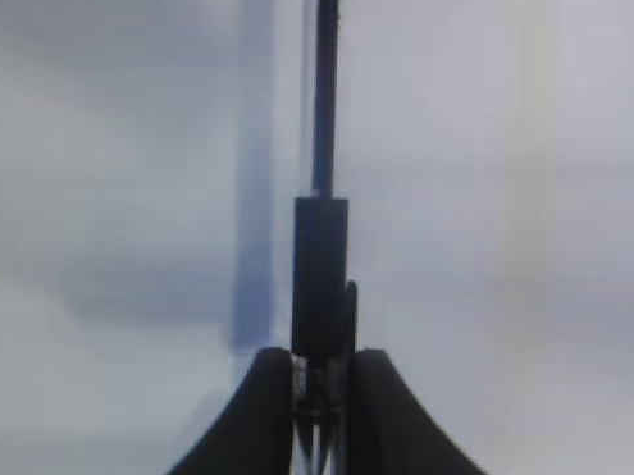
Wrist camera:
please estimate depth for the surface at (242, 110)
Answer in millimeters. Approximately 172 millimeters.
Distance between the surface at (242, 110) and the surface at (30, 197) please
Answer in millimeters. Approximately 65 millimeters.
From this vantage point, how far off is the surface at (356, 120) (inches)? Approximately 6.7 inches.
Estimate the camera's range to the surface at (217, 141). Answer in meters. Approximately 0.173 meters.
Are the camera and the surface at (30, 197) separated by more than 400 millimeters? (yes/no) No.
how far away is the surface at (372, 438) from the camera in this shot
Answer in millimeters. Approximately 91 millimeters.
